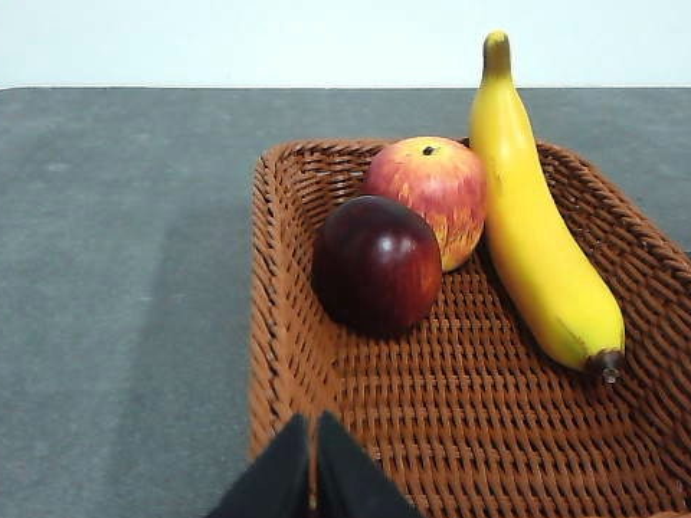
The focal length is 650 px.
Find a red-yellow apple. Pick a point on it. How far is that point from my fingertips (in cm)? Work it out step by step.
Where the fingertips would meet: pixel (318, 432), depth ≈ 12.3 cm
Red-yellow apple: pixel (432, 192), depth ≈ 33.5 cm
Forward = object depth − fingertip depth = 33.5 − 12.3 = 21.2 cm
Right of the fingertips ≈ 6.0 cm
Down from the fingertips ≈ -7.3 cm
Straight-line distance = √(forward² + right² + down²) = √(21.2² + 6.0² + (-7.3)²) = 23.2 cm
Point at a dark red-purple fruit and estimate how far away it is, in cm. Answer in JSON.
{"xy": [377, 265], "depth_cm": 29.4}
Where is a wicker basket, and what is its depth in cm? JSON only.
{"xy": [290, 363], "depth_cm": 23.3}
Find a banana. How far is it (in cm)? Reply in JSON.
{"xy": [540, 238], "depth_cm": 32.9}
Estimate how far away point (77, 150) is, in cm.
53.8
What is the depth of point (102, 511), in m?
0.247
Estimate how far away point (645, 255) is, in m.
0.308
